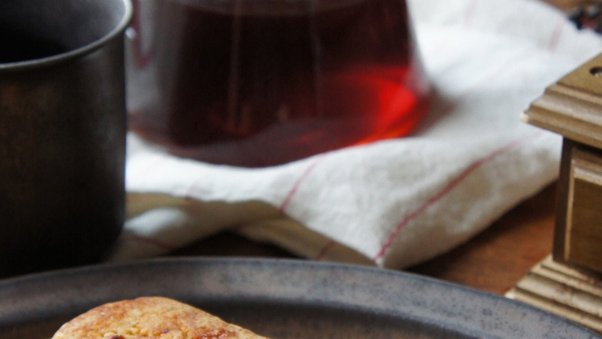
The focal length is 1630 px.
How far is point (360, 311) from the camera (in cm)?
44.5
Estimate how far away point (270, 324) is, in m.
0.453
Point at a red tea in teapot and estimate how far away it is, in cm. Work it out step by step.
Location: (276, 66)
Endpoints: (130, 86), (413, 48)
Size in the image = sqrt((413 - 130)**2 + (86 - 48)**2) = 286 px
Physical size ~ 9.0 cm
Depth = focal length * physical size / size in the image = 1630 * 9.0 / 286 = 51.3 cm
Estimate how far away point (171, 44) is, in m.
0.517
